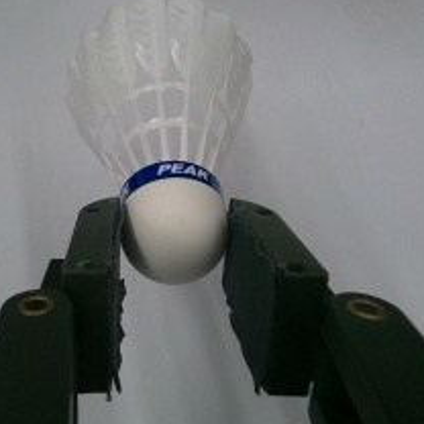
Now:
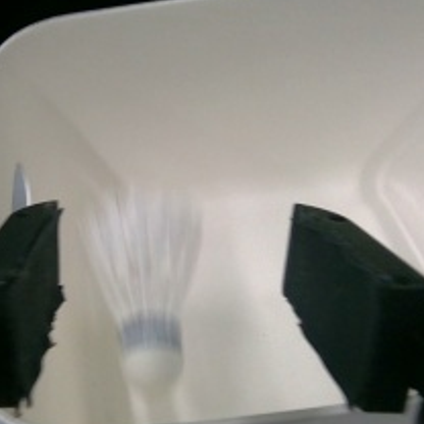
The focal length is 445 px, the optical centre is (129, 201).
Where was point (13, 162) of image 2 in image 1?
out of view
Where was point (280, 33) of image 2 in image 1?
out of view
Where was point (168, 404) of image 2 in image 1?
out of view
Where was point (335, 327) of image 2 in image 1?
on the gripper
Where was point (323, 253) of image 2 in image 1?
on the gripper
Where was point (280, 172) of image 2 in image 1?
out of view
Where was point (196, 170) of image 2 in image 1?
out of view
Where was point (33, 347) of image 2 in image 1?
on the gripper
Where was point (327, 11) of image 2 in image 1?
out of view
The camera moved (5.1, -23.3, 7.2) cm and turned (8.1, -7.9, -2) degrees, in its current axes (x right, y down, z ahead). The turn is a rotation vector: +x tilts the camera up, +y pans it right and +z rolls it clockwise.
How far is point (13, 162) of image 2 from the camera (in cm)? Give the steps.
In image 1: out of view, so can't triangulate
Estimated depth: about 18.8 cm
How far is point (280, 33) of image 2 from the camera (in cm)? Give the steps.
In image 1: out of view, so can't triangulate
Estimated depth: about 22.7 cm
